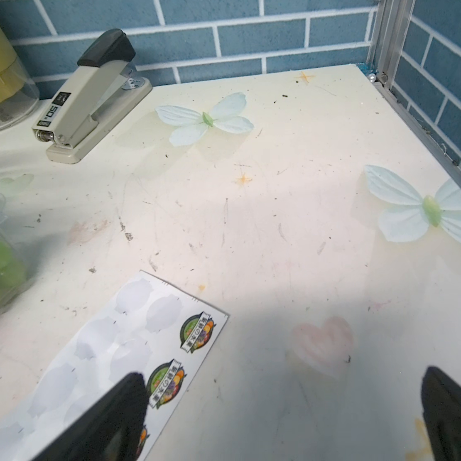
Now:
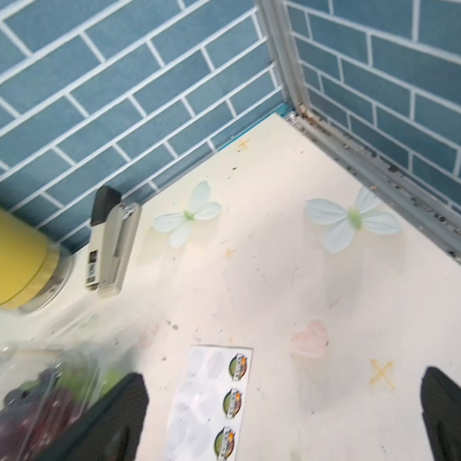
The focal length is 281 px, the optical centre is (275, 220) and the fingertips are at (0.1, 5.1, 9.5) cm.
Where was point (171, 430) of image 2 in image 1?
[48, 379]
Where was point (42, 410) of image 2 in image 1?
out of view
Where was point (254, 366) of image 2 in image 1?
[222, 342]
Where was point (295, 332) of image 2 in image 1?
[303, 321]
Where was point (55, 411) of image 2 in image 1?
out of view
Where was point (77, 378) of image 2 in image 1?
out of view
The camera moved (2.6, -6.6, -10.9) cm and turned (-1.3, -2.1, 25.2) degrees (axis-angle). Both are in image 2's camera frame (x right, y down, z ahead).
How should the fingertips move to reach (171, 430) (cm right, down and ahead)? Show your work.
Match in image 1: (48, 379)
Lens distortion: small, but non-square pixels can throw off triangulation
Depth by eye ~ 27.4 cm
Right of the camera ~ -10.2 cm
Down from the camera ~ 19.1 cm
From the fingertips = (right, down, depth) - fingertips = (-10.2, 19.1, 27.4) - (0.1, 5.1, 9.5) = (-10.3, 14.0, 17.9) cm
Between the fingers? no
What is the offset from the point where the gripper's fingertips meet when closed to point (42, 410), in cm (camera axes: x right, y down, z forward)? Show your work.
Match in image 1: out of view, so can't triangulate
Depth by eye ~ 24.2 cm
Right of the camera ~ -20.2 cm
Down from the camera ~ 15.3 cm
From the fingertips = (right, down, depth) - fingertips = (-20.2, 15.3, 24.2) - (0.1, 5.1, 9.5) = (-20.3, 10.2, 14.7) cm
Between the fingers? no
